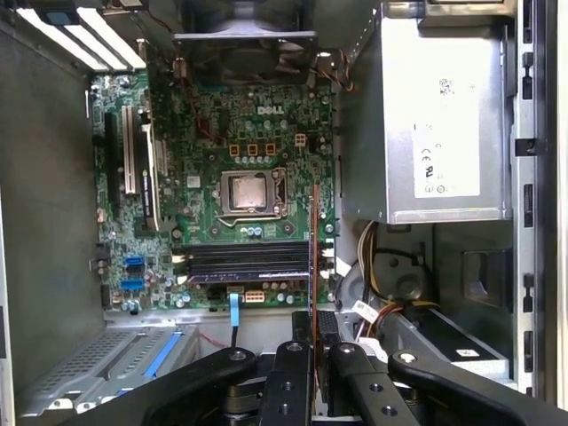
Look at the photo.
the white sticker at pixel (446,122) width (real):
4.3 cm
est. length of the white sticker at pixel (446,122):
7.4 cm
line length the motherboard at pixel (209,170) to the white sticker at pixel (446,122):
22.7 cm
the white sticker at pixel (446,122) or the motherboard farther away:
The motherboard
